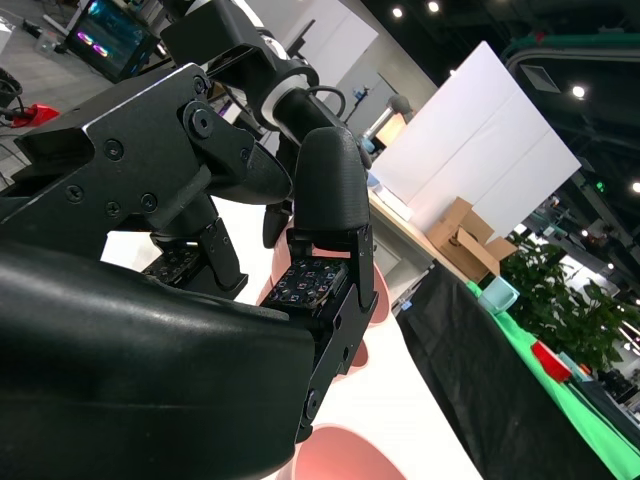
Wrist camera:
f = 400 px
[request] distance camera point (x=582, y=382)
[reply] Roughly 109.0 centimeters.
[request] What distance separates point (x=121, y=252) from the camera?
[reply] The camera is 34.0 centimeters from point (x=121, y=252).
[request] Is point (x=522, y=320) nearer to the camera than point (x=453, y=255), or the other way round?
[reply] Point (x=453, y=255).
